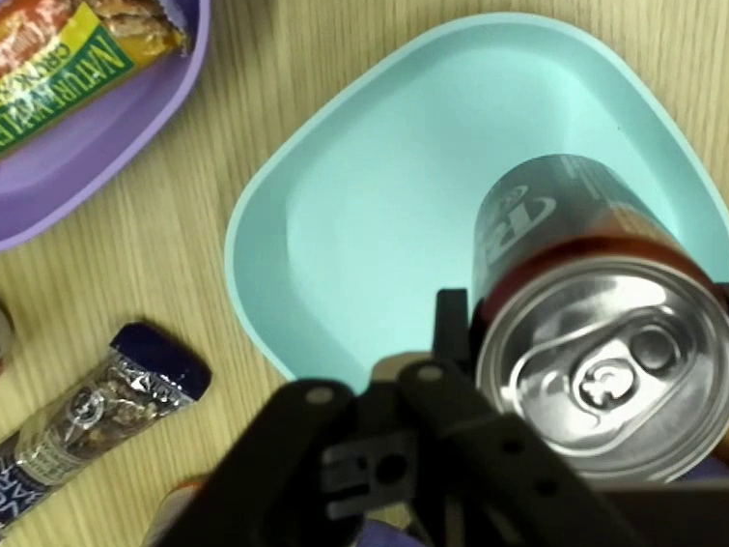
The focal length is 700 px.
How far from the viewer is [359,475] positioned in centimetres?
11.2

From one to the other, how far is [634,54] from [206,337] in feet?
0.732

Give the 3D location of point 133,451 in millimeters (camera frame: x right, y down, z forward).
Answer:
(-111, 87, 368)

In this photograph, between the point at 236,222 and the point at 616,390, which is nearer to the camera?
the point at 616,390

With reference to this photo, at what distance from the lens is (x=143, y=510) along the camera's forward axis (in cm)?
38.5

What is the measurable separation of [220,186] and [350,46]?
8.0 centimetres

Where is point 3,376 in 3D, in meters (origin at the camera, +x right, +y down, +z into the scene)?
(-0.164, 0.047, 0.352)

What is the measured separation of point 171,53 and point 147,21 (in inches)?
0.79

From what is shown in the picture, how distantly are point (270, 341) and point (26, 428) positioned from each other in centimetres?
13.4

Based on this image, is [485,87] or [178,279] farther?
[178,279]

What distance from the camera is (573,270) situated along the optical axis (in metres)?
0.138

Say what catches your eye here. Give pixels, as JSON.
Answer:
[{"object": "dark red soda can", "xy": [561, 209]}]

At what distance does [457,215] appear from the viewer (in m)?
0.297

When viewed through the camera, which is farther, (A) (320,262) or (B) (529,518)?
(A) (320,262)

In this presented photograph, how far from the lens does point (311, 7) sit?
268mm

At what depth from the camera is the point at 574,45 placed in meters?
0.242

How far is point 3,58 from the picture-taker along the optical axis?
255 millimetres

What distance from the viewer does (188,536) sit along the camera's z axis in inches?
3.50
